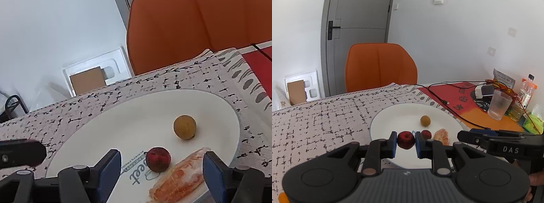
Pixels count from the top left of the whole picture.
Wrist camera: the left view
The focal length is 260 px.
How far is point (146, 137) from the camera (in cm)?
30.9
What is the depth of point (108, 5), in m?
1.612
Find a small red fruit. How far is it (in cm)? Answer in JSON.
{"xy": [157, 158], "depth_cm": 24.6}
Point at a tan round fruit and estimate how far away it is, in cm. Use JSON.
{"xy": [184, 127], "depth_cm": 27.3}
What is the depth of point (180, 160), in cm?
25.8
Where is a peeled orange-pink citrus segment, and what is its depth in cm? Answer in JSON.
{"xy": [178, 183], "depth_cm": 20.7}
